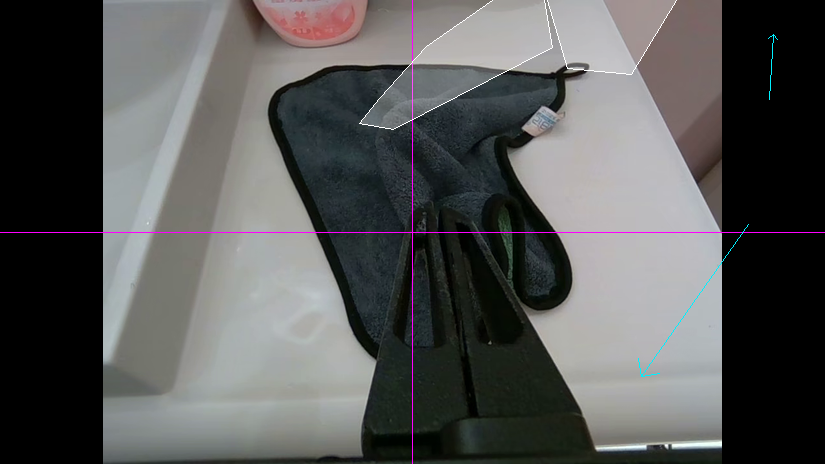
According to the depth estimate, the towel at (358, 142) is thirty-three centimetres from the camera.
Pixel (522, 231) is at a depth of twenty-eight centimetres.
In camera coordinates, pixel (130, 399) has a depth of twenty-five centimetres.
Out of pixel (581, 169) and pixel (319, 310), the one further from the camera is pixel (581, 169).
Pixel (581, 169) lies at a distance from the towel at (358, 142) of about eighteen centimetres.
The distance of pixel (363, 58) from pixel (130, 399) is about thirty-two centimetres.
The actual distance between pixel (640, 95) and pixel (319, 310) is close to thirty-two centimetres.
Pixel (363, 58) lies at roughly thirty-nine centimetres from the camera.
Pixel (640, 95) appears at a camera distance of thirty-six centimetres.
